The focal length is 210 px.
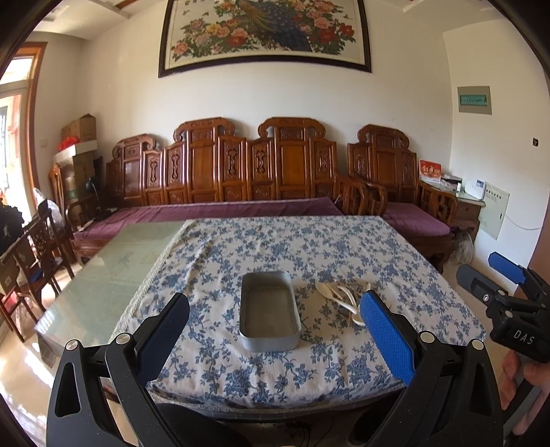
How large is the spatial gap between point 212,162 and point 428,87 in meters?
2.15

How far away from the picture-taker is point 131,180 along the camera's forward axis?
1533mm

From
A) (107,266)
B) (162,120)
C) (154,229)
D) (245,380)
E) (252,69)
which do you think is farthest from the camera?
(162,120)

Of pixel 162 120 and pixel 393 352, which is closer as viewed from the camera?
pixel 393 352

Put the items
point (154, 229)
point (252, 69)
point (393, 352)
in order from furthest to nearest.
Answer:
point (252, 69)
point (154, 229)
point (393, 352)

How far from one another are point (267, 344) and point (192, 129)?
1624 mm

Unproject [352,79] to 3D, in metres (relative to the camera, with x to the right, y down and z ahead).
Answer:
(0.640, -1.264, 1.305)

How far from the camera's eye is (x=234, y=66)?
126.1 cm

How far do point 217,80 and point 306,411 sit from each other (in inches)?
75.87

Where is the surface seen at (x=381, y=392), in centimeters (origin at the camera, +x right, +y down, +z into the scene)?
(21.5, 32.0, 29.7)

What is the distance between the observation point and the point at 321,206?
1.42 m

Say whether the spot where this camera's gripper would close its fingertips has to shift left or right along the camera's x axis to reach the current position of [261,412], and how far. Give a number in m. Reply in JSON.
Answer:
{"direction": "left", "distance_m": 0.025}

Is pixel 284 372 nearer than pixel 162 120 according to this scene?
Yes

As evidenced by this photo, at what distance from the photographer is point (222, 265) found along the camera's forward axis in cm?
64.7

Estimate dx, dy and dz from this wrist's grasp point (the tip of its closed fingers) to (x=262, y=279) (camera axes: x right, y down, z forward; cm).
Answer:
(-3.3, 8.3, 41.3)

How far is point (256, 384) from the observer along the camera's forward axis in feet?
1.02

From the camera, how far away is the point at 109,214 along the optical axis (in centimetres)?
141.3

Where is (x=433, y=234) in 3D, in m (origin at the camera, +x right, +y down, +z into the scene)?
(1.026, 0.002, 1.085)

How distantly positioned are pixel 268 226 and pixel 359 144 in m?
1.16

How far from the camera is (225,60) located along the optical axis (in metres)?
1.22

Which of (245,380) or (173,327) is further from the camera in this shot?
(245,380)

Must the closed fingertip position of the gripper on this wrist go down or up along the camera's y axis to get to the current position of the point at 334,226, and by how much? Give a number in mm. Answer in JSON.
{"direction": "up", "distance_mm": 68}

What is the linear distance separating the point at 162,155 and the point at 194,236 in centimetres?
112.1

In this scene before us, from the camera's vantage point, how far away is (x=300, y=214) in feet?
4.24

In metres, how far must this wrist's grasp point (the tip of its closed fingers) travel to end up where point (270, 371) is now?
0.30

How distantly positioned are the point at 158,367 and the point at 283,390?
0.32 meters

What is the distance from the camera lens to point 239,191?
1.57 metres
